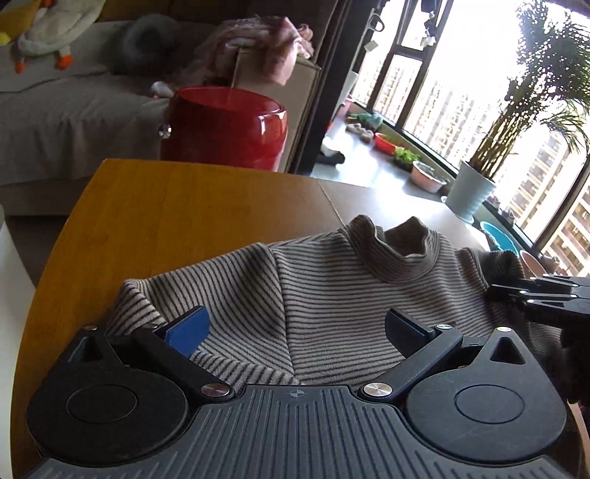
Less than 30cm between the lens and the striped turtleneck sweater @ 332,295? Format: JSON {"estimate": true}
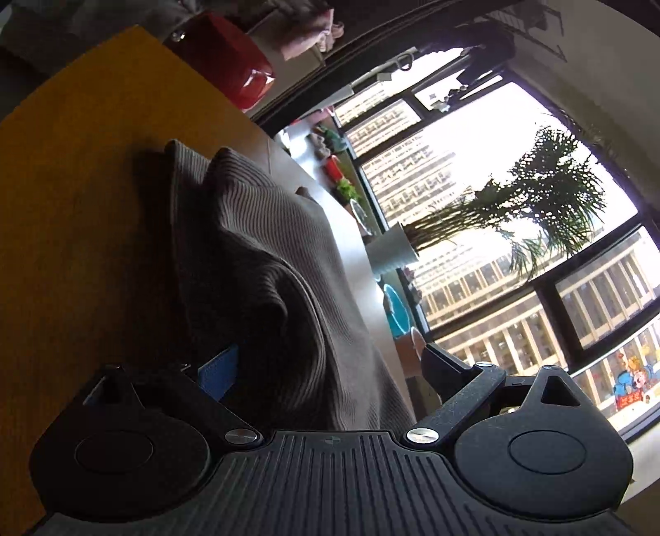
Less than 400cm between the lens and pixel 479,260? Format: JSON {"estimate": true}
